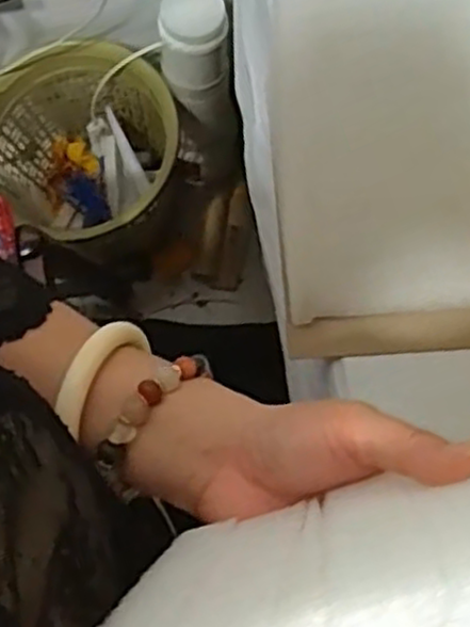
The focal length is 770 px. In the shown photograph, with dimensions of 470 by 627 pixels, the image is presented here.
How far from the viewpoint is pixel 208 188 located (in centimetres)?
118.0

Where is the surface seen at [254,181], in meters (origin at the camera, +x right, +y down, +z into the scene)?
(0.013, -0.092, 0.530)

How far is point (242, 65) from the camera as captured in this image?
53.9 cm

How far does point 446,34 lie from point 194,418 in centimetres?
22.2

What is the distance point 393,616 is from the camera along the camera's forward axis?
7.36 inches

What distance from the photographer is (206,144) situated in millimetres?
1134

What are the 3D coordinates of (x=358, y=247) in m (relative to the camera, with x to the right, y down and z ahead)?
(0.068, -0.037, 0.424)

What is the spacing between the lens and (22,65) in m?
0.946

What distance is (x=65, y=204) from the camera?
3.652 feet

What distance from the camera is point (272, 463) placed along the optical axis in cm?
32.6

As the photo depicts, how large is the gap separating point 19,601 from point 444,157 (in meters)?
0.290

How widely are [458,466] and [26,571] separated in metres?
0.150

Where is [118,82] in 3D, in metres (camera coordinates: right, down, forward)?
(-0.164, -0.328, 1.071)

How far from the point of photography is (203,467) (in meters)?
0.344

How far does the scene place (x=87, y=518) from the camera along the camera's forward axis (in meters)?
0.299

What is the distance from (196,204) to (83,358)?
843mm
